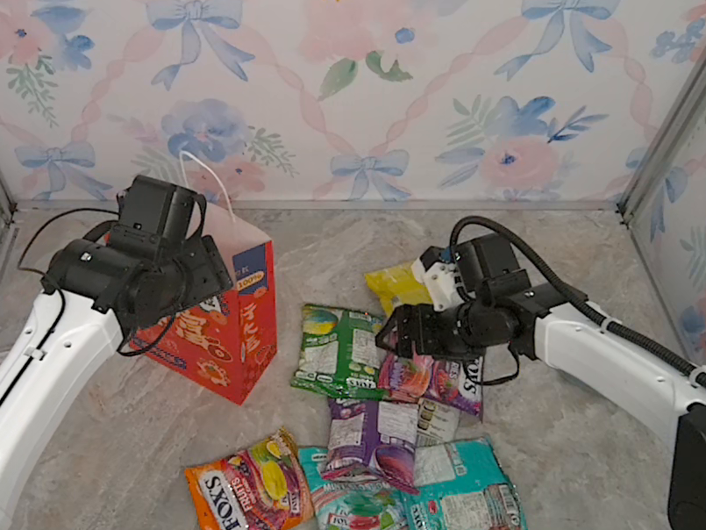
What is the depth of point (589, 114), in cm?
112.4
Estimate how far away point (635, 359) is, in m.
0.556
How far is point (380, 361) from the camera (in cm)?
99.7
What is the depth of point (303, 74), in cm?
106.1
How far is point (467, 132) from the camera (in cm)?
115.1
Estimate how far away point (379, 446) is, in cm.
87.0
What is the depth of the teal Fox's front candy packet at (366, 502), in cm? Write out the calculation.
Edges: (317, 510), (414, 495)
True size ~ 13.2 cm
Apparent size = sqrt((414 - 317)**2 + (510 - 495)**2) = 98 px
Focal length ~ 650 px
Depth = focal length * true size / apparent size = 650 * 13.2 / 98 = 87.6 cm
